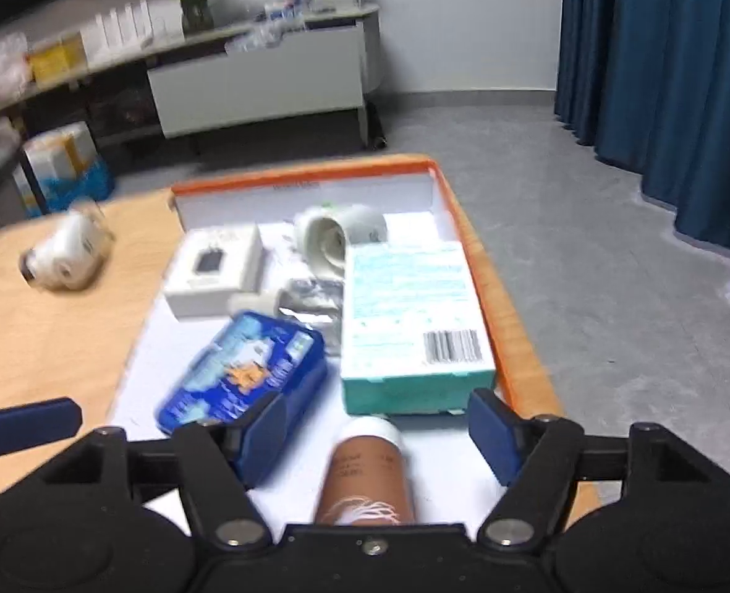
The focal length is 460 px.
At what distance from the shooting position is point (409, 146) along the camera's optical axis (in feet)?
4.722

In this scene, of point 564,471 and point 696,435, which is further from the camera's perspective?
point 696,435

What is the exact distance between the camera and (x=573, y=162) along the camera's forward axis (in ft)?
4.292

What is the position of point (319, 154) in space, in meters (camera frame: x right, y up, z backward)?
(-0.150, 0.461, -1.443)

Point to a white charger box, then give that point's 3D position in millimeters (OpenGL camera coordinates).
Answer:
[214, 271], at (-104, 17, -308)

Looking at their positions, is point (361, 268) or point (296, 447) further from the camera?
point (361, 268)

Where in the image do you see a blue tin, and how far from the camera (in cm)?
(248, 370), 23.1 cm

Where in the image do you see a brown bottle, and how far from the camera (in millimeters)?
[369,478], 167 millimeters

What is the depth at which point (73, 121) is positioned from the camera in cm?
127.3

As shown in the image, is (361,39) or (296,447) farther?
(361,39)

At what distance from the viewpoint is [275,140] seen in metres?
1.559

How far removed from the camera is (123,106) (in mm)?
1317

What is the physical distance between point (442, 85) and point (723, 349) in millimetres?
1386

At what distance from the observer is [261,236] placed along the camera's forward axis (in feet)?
1.242

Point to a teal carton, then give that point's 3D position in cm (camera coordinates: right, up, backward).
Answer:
(409, 311), at (2.2, -0.8, -22.8)

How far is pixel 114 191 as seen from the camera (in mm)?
1412

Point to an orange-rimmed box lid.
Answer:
(304,170)

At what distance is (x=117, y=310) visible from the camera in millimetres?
333

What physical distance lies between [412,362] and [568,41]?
1597 mm

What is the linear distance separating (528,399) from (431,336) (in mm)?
74

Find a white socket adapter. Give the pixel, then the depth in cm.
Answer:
[338,234], 30.3 cm

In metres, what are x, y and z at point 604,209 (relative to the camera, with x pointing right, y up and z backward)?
(0.635, 0.228, -1.092)

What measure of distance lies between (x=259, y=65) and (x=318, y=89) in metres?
0.183
